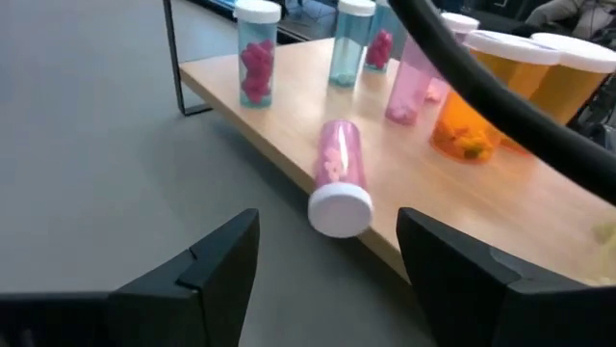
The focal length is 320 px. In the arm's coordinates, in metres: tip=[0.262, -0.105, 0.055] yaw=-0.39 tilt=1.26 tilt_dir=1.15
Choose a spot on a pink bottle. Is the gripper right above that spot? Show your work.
Pink bottle: pixel (341, 201)
Where the gripper would land: (315, 321)
Error right in the image ~ 0.003 m
Error up in the image ~ 0.016 m
Image right, in the arm's axes = (cos(yaw), sin(yaw)) = (cos(-0.39), sin(-0.39)) = (0.925, -0.380)
Image up, in the arm's axes = (-sin(yaw), cos(yaw)) = (0.380, 0.925)
Move = error right * image right + error up * image up = 0.003 * (0.925, -0.380) + 0.016 * (0.380, 0.925) = (0.009, 0.014) m
Goal = tip + move = (0.262, -0.105) + (0.009, 0.014) = (0.271, -0.091) m
Length of the move = sqrt(0.009**2 + 0.014**2) = 0.017 m
Lined up (within 0.02 m)? 0.017 < 0.02, so yes
